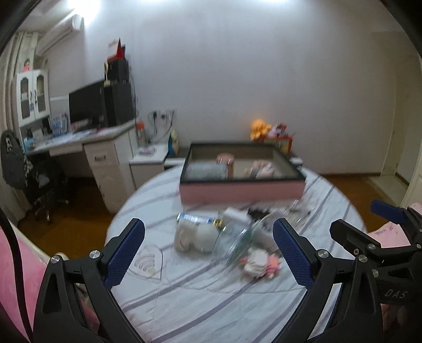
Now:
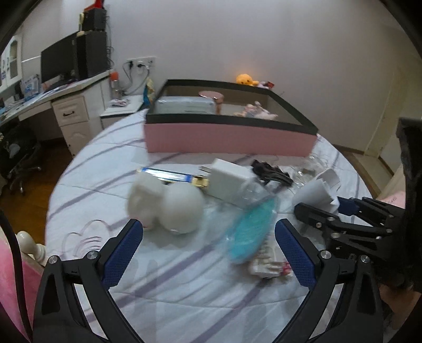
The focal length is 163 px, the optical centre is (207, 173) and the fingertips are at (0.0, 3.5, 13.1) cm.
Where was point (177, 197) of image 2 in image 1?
[203, 231]
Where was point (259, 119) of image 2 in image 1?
[258, 180]
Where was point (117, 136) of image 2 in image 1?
[158, 190]
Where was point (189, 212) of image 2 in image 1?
[210, 239]
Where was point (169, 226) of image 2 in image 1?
[199, 247]
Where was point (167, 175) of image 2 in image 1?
[197, 218]
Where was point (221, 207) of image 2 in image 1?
[230, 237]
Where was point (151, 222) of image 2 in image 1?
[188, 245]
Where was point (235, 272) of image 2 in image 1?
[236, 273]
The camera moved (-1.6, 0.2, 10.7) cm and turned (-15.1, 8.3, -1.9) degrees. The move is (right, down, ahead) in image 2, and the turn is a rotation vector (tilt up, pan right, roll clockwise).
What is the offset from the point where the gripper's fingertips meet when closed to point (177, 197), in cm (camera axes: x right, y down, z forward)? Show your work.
Same point in image 1: (203, 231)
Lens distortion: too large to triangulate
Depth ~ 12.6 cm
Right of the camera = (x - centre x) * depth / focal length = (177 - 207) * 12.6 / 163 = -2.3 cm
Down from the camera = (y - centre y) * depth / focal length = (197 - 173) * 12.6 / 163 = 1.9 cm
Offset = (right, down, depth) - fingertips = (-2.3, 1.9, 12.6) - (0.0, 3.5, 13.1) = (-2.3, -1.6, -0.5) cm
Between the fingers? maybe
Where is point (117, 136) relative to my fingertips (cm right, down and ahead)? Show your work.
Same point in image 1: (158, 190)
Lens distortion: too large to triangulate
Depth ~ 24.1 cm
Right of the camera ~ -15.2 cm
Down from the camera ~ -6.4 cm
Offset = (right, down, depth) - fingertips = (-15.2, -6.4, 24.1) - (0.0, 3.5, 13.1) = (-15.2, -9.9, 11.0) cm
Between the fingers? no
